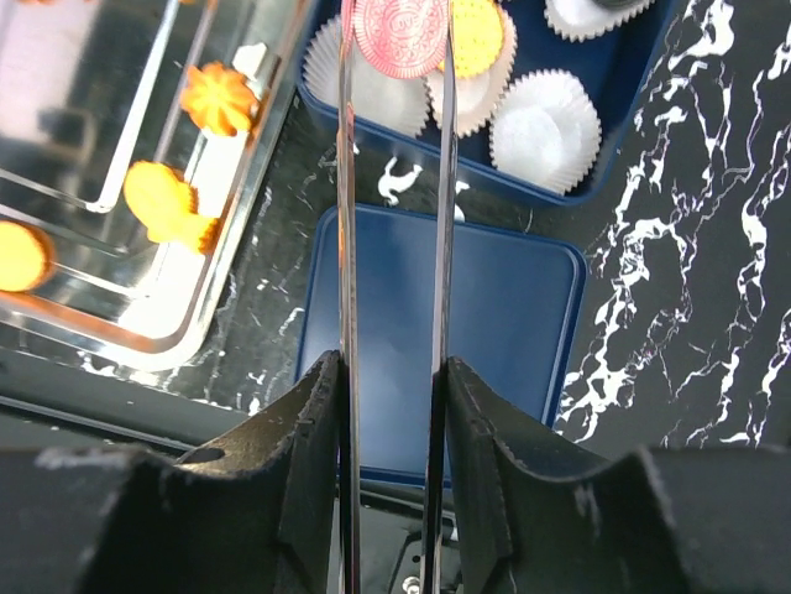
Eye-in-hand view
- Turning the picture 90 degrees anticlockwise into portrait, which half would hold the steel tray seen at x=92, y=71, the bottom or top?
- bottom
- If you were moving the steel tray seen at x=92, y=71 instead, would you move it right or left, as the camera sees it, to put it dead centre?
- right
